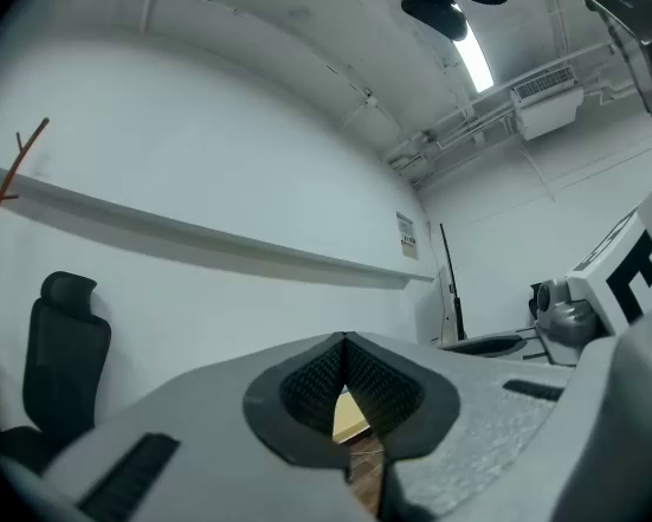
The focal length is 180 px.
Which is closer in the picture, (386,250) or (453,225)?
(386,250)

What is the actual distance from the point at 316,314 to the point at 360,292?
1.558 ft

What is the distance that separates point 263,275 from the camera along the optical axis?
1066 millimetres

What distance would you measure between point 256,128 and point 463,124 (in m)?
2.49

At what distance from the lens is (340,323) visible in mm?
1316

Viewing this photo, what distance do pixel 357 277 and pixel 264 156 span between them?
3.930 ft

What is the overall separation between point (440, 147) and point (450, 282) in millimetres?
1850

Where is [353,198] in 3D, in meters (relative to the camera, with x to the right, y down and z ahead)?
(0.242, -0.567, 1.534)

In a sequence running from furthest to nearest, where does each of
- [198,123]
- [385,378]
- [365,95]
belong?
[365,95]
[198,123]
[385,378]

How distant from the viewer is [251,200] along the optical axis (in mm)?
954

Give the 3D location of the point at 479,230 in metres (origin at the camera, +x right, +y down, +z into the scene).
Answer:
(2.016, -0.376, 1.849)

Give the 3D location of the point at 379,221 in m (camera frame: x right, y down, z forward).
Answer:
(0.526, -0.386, 1.688)

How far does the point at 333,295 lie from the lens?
52.93 inches

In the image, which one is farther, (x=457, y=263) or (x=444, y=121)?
(x=457, y=263)

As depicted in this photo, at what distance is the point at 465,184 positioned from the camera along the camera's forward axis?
2.03 meters

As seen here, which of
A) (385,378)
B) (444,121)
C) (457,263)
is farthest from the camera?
(457,263)

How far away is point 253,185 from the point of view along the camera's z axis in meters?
0.98

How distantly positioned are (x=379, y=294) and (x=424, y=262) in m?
0.94

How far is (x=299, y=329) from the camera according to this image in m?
1.12

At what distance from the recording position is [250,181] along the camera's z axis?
3.189ft

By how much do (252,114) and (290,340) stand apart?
64.29 inches

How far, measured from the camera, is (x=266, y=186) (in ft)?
3.39

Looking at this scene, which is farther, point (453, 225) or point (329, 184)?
point (453, 225)
